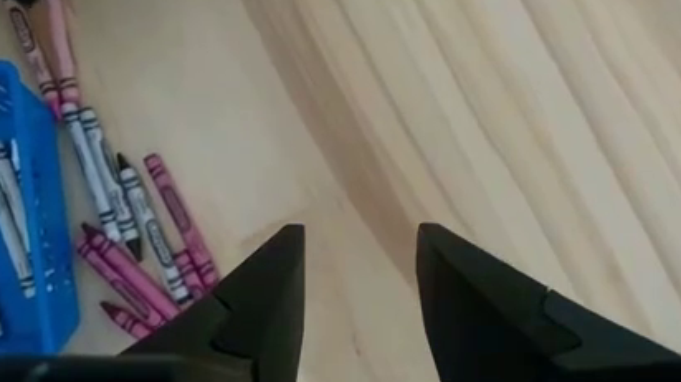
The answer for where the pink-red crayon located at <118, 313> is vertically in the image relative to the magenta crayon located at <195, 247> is down.
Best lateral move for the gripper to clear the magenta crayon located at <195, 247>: right.
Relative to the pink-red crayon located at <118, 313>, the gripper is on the right.
